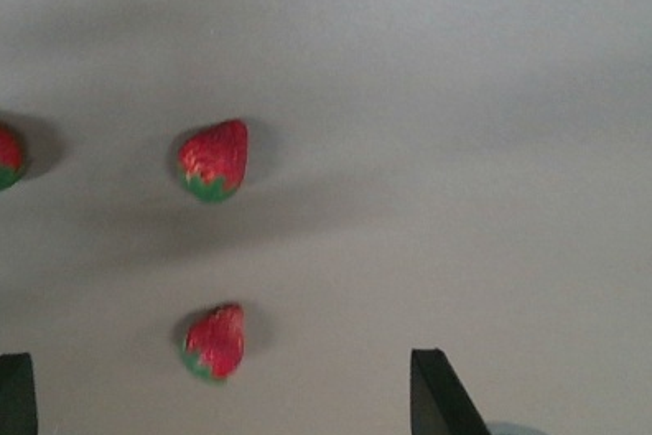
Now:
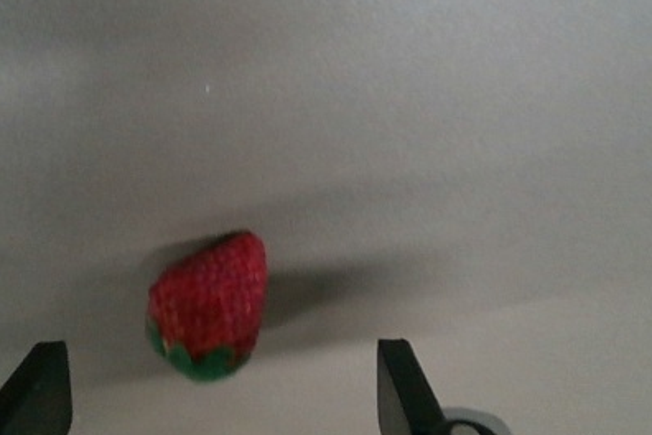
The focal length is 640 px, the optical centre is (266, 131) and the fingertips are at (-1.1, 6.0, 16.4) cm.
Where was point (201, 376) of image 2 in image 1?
[207, 200]
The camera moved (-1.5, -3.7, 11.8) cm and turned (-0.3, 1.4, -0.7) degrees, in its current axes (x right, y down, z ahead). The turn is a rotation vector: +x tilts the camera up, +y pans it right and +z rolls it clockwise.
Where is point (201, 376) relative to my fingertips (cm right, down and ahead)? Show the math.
In image 1: (207, 200)
Lens distortion: small
Without the rotation = (207, 200) rotated by (0.3, -1.4, 0.7) degrees = (190, 196)
Parallax in y = 196 - 376 = -180 px
Pixels from centre = 196 - 131 = 65 px
Depth = (focal length * move down - pixels from centre * move ahead) / parallax = (640 * (-3.7) - 65 * 11.8) / (-180) = (-2368 - 767) / (-180) = -3135 / (-180) = 17.4 cm
Right of the camera = (x - centre x) * depth / focal length = (201 - 266) * 17.4 / 640 = -1.8 cm
Down from the camera = (y - centre y) * depth / focal length = (376 - 131) * 17.4 / 640 = 6.7 cm
Offset = (right, down, depth) - fingertips = (-1.8, 6.7, 17.4) - (-1.1, 6.0, 16.4) = (-0.7, 0.7, 1.0) cm
Between the fingers? maybe
